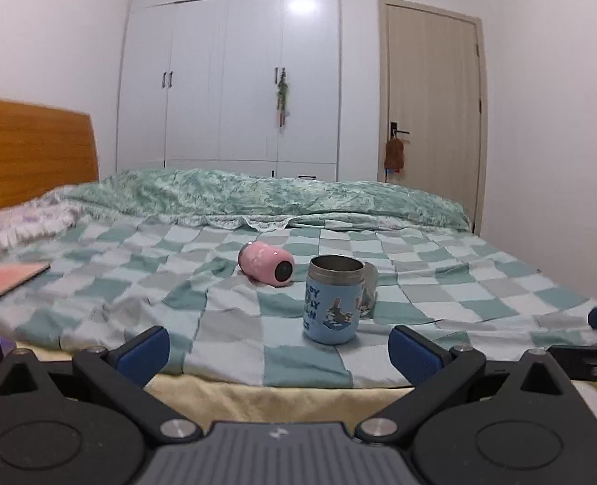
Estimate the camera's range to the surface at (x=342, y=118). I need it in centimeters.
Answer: Maybe 225.9 centimeters.
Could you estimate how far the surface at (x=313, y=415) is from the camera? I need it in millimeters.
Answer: 331 millimeters or so.
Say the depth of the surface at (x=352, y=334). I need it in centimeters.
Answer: Estimated at 46.3 centimeters.
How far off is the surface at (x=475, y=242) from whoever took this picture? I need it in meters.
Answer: About 1.033 meters.
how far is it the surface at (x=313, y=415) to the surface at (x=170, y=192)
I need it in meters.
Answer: approx 1.174 meters
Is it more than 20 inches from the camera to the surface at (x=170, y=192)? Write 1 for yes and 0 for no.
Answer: 1
